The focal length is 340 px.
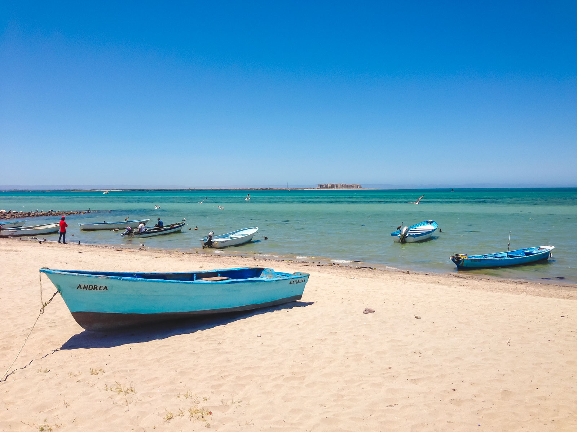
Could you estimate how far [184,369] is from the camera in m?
6.06

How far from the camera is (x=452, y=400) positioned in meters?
5.15

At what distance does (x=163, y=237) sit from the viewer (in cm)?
2773

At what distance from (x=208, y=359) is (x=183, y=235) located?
23.5m

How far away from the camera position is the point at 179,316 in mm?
7953

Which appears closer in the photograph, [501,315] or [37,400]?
[37,400]

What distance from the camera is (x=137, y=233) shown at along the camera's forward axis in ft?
88.2

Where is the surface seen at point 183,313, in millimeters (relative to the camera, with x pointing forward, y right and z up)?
(7918, -2474, -2304)

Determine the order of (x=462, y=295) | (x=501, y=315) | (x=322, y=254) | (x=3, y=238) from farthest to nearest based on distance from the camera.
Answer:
(x=3, y=238), (x=322, y=254), (x=462, y=295), (x=501, y=315)

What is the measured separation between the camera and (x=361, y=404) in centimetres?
504

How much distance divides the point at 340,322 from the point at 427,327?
6.84 feet

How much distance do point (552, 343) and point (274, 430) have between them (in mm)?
6474

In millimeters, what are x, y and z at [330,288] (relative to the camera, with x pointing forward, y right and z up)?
(11812, 1462, -2538)

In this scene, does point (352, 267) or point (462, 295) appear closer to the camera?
point (462, 295)

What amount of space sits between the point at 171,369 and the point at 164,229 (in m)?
24.1

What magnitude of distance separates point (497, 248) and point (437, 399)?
1963 centimetres

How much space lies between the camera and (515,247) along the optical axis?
71.1 ft

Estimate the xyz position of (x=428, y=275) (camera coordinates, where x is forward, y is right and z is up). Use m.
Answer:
(15.05, 6.27, -2.69)

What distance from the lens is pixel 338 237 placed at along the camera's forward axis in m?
27.1

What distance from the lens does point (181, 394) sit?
527 cm

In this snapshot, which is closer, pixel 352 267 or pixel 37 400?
pixel 37 400

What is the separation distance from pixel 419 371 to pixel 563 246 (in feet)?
73.6

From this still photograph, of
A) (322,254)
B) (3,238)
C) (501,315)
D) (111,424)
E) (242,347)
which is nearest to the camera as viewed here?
(111,424)
